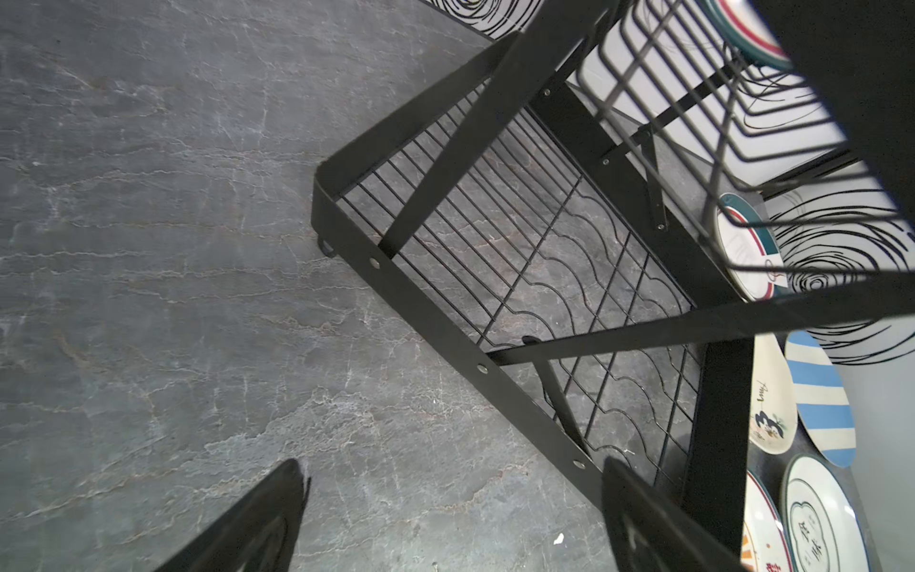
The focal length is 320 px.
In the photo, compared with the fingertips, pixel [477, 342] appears higher.
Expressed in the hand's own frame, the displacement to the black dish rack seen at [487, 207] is 3.8 cm right, 1.2 cm up and 26.5 cm forward.
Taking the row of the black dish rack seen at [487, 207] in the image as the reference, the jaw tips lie below it.
